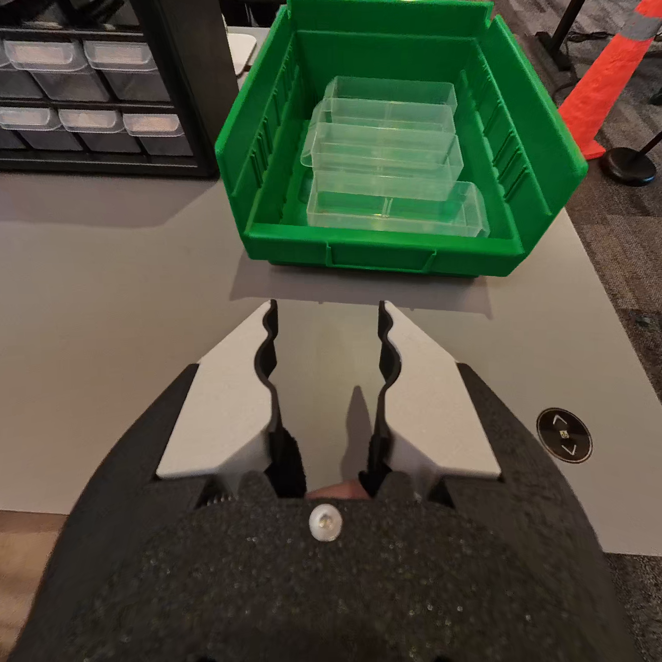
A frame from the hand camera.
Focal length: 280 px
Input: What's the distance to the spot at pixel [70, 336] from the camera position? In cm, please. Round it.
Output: 22
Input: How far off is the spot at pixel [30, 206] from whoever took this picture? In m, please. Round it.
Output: 0.28
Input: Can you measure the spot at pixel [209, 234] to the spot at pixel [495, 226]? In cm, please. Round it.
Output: 26
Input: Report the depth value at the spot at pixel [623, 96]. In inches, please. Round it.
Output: 67
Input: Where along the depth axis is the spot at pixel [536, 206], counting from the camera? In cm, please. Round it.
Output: 19
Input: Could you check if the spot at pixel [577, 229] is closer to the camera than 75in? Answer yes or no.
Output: Yes
